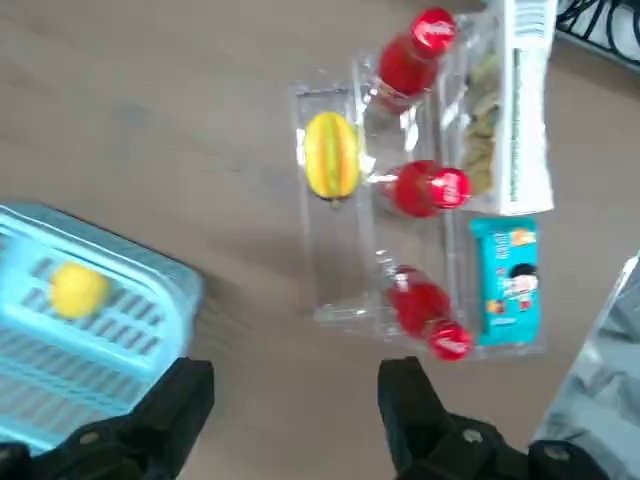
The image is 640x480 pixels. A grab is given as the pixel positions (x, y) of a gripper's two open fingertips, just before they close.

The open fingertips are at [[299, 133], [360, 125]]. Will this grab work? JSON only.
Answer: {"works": true}

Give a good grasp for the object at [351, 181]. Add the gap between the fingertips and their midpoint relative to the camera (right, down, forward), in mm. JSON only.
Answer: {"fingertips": [[298, 143], [366, 143]], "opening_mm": 83, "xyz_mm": [11, -124, 477]}

